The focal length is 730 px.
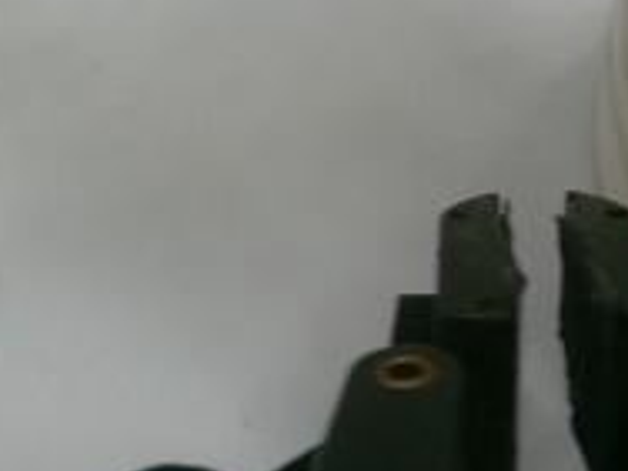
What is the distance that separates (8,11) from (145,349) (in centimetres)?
10.9

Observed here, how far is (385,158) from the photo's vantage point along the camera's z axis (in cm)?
15.3

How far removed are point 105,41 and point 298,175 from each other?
0.222 ft

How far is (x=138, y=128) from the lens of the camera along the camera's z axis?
17.3 centimetres

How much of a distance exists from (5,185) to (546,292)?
4.67 inches

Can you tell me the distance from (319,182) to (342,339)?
36 millimetres

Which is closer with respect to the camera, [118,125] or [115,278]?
[115,278]

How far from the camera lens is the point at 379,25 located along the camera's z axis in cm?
17.4

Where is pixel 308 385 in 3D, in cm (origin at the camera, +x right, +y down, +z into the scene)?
(0.0, 2.6, 13.2)

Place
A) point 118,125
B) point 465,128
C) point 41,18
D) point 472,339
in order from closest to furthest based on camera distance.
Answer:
point 472,339 < point 465,128 < point 118,125 < point 41,18

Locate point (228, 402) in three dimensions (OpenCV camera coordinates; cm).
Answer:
(-1.4, 2.9, 13.4)

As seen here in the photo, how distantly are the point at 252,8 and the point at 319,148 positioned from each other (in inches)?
1.94

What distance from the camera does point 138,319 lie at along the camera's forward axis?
14.7cm

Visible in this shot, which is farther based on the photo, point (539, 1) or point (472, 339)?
point (539, 1)

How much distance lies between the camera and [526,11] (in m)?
0.166

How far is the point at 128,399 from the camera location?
0.457 ft

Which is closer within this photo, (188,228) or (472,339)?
(472,339)

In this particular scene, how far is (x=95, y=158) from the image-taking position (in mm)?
171

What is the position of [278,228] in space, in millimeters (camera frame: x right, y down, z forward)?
(-6, -1, 150)

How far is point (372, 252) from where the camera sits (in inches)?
5.62

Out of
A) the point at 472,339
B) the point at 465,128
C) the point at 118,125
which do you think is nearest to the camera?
the point at 472,339

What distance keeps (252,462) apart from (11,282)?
2.52 inches

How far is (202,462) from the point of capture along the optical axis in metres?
0.130
